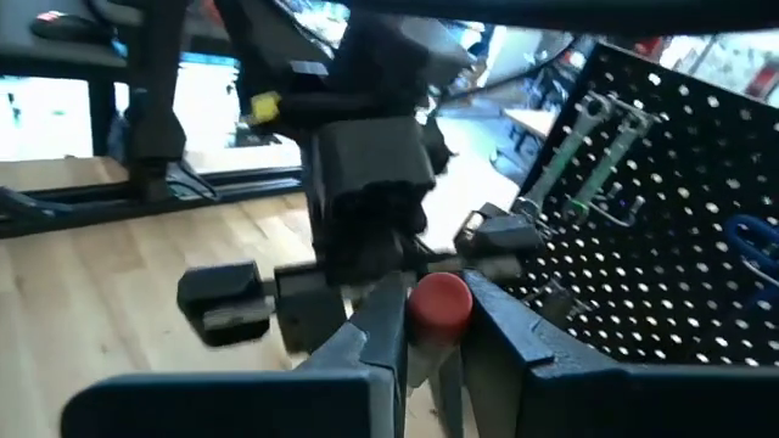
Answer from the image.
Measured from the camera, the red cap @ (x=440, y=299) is 0.08 m away.
